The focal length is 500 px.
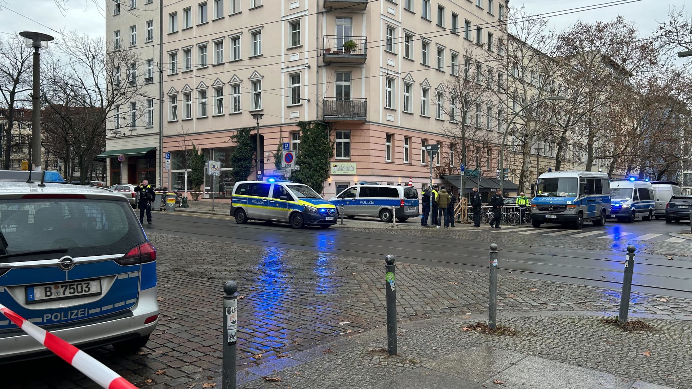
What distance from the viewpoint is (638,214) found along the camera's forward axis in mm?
31781

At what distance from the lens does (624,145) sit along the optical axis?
40719 millimetres

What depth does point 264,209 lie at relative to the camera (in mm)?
20797

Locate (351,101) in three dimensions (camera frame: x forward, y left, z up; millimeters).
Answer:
(30828, -342, 5721)

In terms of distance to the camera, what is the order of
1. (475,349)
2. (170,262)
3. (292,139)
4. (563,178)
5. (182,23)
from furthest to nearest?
(182,23)
(292,139)
(563,178)
(170,262)
(475,349)

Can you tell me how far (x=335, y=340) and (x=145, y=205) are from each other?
16.0 meters

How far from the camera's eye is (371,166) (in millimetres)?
31141

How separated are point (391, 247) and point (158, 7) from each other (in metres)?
35.2

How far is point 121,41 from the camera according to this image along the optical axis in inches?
1702

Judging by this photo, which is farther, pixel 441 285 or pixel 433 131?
pixel 433 131

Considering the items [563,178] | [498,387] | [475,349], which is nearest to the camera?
[498,387]

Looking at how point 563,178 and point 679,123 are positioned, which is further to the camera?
point 679,123

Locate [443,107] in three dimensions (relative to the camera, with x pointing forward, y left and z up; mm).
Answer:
(36312, -6999, 6272)

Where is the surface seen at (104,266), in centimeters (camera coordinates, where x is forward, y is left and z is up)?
(404, 193, -58)

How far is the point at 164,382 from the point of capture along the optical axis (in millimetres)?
4086

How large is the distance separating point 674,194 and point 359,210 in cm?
2698

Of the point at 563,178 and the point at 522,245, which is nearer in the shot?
the point at 522,245

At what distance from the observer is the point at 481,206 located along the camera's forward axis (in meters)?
24.0

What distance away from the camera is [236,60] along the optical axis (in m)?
35.3

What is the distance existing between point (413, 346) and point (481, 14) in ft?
139

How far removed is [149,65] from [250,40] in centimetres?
1205

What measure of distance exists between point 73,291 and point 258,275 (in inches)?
212

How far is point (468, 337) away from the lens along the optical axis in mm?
5258
